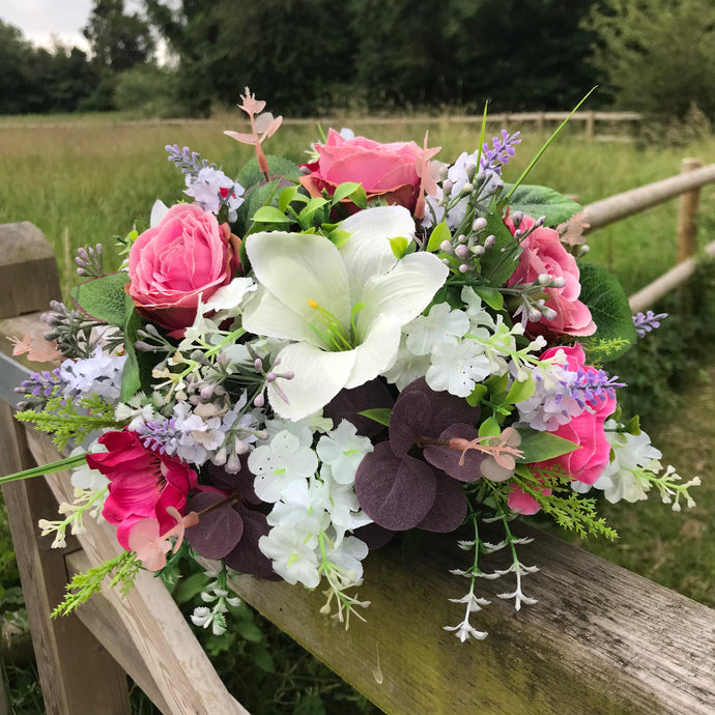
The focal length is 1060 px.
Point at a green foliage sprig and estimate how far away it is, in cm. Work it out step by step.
Pixel: (563, 502)
Edge pixels: (518, 466), (612, 539)
Span in pixels = √((612 - 518)² + (539 - 466)²) = 119 px
True span ≈ 6.5 cm
Depth = focal length · true span / span in pixels = 1060 · 6.5 / 119 = 57.9 cm
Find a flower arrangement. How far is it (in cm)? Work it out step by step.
Pixel: (342, 369)
Edge pixels: (21, 405), (663, 317)
Span in pixels = √((663 - 21)² + (405 - 317)²) = 648 px
True span ≈ 35.8 cm
Depth = focal length · true span / span in pixels = 1060 · 35.8 / 648 = 58.6 cm
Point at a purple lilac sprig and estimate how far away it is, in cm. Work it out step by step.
Pixel: (591, 385)
Edge pixels: (560, 381), (624, 387)
Span in pixels = √((624 - 560)² + (387 - 381)²) = 64 px
True span ≈ 3.3 cm
Depth = focal length · true span / span in pixels = 1060 · 3.3 / 64 = 54.7 cm
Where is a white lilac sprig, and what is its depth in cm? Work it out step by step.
Pixel: (638, 472)
Edge pixels: (611, 458), (694, 501)
Span in pixels = √((694 - 611)² + (501 - 458)²) = 93 px
True span ≈ 5.4 cm
Depth = focal length · true span / span in pixels = 1060 · 5.4 / 93 = 61.5 cm
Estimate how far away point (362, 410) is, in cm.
57.7
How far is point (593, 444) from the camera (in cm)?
58.1
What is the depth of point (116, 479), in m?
0.59
